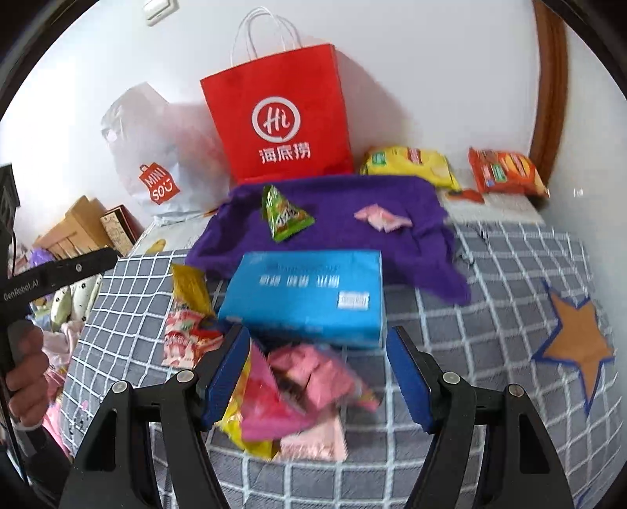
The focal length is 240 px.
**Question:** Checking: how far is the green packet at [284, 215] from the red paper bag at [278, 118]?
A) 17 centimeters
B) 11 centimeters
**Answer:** A)

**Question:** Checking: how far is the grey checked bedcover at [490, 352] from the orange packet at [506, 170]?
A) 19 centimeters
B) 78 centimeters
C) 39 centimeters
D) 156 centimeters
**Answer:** C)

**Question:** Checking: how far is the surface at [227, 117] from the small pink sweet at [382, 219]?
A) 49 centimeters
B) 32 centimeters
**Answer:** B)

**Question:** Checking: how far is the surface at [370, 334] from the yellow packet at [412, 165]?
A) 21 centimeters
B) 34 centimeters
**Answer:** B)

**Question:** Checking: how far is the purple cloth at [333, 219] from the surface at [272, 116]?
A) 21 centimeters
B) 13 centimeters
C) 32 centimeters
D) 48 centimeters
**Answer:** A)

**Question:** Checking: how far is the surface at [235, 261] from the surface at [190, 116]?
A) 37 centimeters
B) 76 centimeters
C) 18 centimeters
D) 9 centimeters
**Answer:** A)

